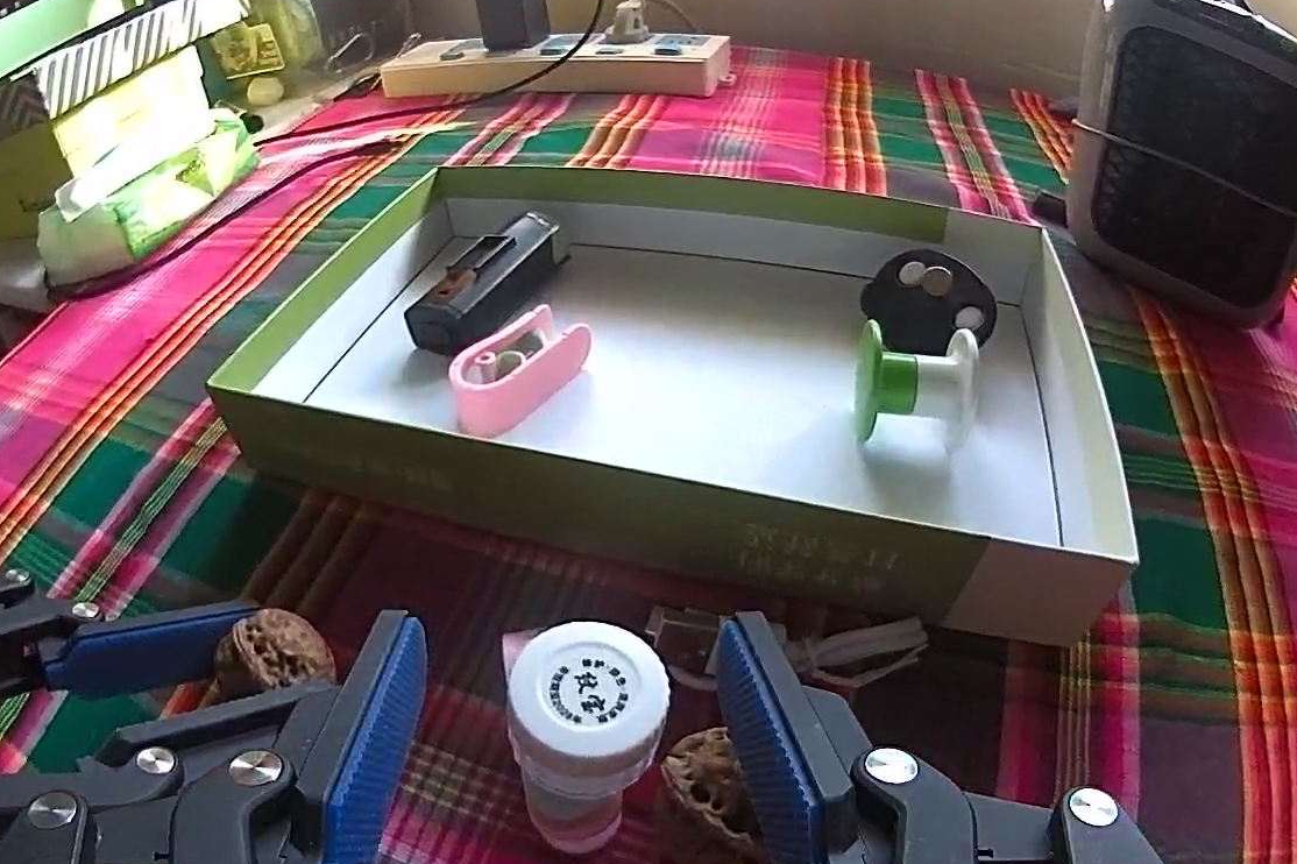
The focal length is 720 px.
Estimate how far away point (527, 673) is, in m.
0.113
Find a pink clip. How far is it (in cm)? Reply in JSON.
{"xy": [526, 363], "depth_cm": 20.2}
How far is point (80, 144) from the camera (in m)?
0.377
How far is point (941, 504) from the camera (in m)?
0.170
